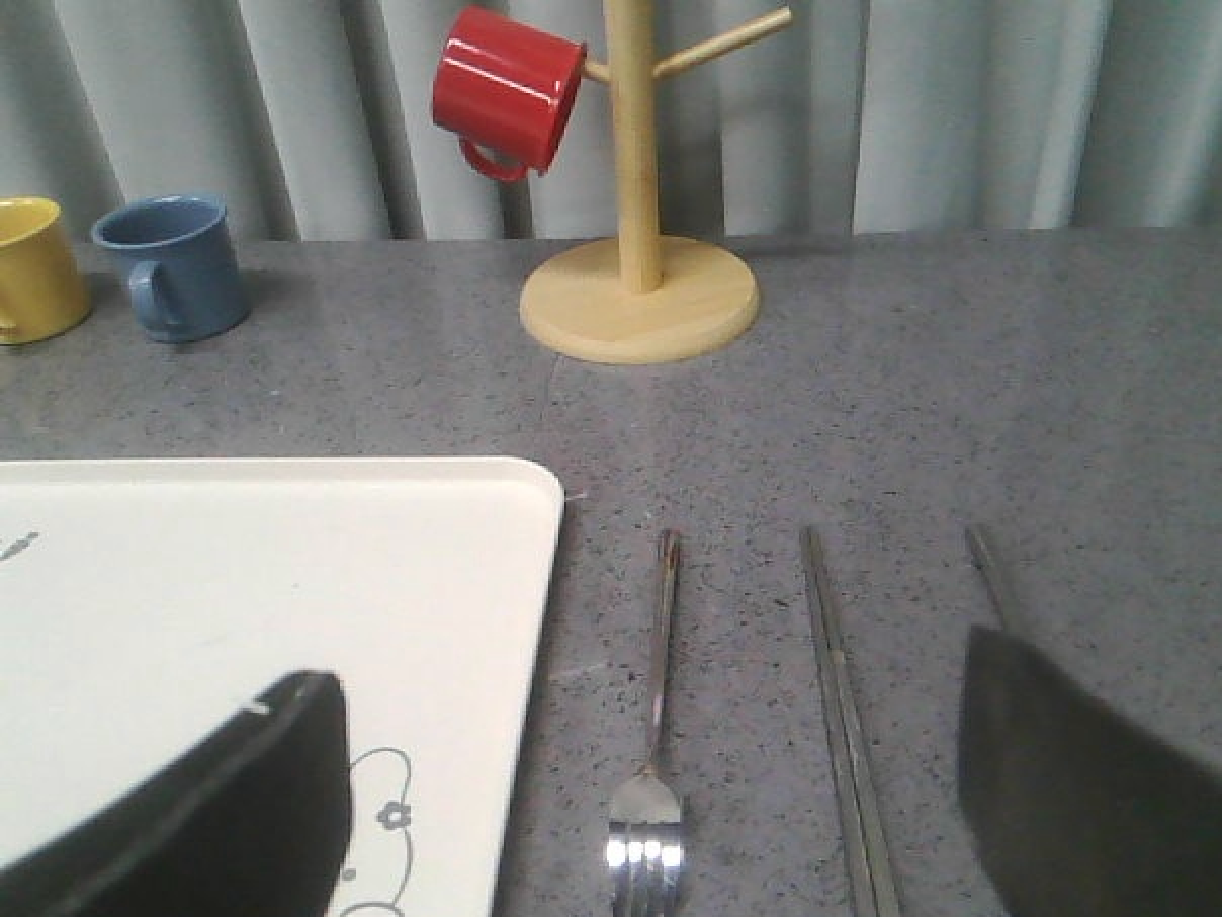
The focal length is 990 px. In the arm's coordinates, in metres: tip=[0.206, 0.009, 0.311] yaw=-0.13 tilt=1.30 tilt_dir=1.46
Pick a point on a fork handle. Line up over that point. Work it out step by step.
Fork handle: pixel (668, 547)
Where the gripper would land: below the image
Gap right in the image ≈ -0.010 m
Gap up in the image ≈ 0.257 m
Image right, in the arm's axes = (cos(yaw), sin(yaw)) = (cos(-0.13), sin(-0.13)) = (0.992, -0.130)
Image up, in the arm's axes = (-sin(yaw), cos(yaw)) = (0.130, 0.992)
Move = gap right * image right + gap up * image up = -0.010 * (0.992, -0.130) + 0.257 * (0.130, 0.992) = (0.023, 0.256) m
Target = tip + move = (0.206, 0.009) + (0.023, 0.256) = (0.229, 0.265) m
Length of the move = sqrt(0.023^2 + 0.256^2) = 0.257 m
Already lined up (within 0.02 m)? 0.257 >= 0.02, so no
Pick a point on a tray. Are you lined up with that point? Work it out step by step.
Tray: pixel (168, 586)
Where the gripper would land: below the image
Gap right in the image ≈ -0.226 m
Gap up in the image ≈ 0.242 m
Image right, in the arm's axes = (cos(yaw), sin(yaw)) = (cos(-0.13), sin(-0.13)) = (0.992, -0.130)
Image up, in the arm's axes = (-sin(yaw), cos(yaw)) = (0.130, 0.992)
Move = gap right * image right + gap up * image up = -0.226 * (0.992, -0.130) + 0.242 * (0.130, 0.992) = (-0.193, 0.269) m
Target = tip + move = (0.206, 0.009) + (-0.193, 0.269) = (0.013, 0.278) m
Length of the move = sqrt((-0.193)^2 + 0.269^2) = 0.331 m
Lined up (within 0.02 m)? 0.331 >= 0.02, so no
